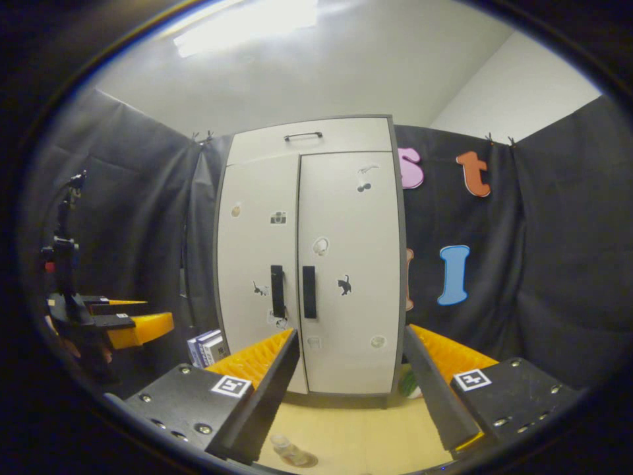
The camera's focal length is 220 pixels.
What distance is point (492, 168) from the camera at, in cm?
80.7 centimetres.

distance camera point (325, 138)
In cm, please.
58.3 centimetres.

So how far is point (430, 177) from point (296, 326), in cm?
90.9 centimetres.

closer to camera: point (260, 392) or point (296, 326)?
Point (260, 392).

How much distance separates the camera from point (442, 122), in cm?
186.7 centimetres.

